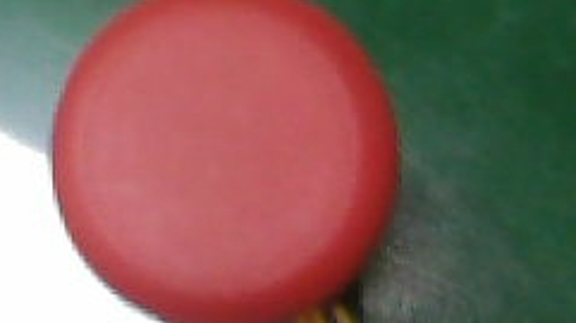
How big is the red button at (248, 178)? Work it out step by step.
True size: about 4.0 cm
Edges: (102, 31), (352, 282)
Apparent size = sqrt((352 - 102)^2 + (282 - 31)^2) = 354 px
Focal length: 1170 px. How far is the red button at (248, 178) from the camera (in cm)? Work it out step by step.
Distance from the camera = focal length * true size / apparent size = 1170 * 4.0 / 354 = 13.2 cm
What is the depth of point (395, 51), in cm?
20.3
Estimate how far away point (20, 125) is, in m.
0.205
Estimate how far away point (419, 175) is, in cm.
20.0
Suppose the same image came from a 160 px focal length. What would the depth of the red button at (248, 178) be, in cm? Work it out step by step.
Distance from the camera = focal length * true size / apparent size = 160 * 4.0 / 354 = 1.8 cm
